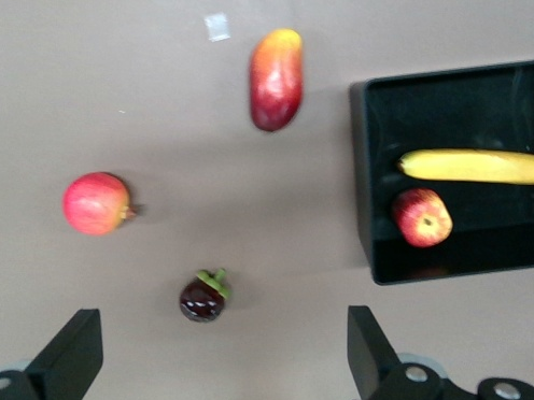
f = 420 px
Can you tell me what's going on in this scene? Several pieces of produce are spread over a plain, light surface, and a couple more sit in a dark tray on the right. Two black gripper fingers reach in from the bottom corners, and a small pale patch like tape is stuck near the top.
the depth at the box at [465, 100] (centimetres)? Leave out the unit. 53.8
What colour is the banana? The banana is yellow.
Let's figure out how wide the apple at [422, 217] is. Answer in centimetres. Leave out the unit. 6.3
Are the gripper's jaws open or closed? Open, spread apart
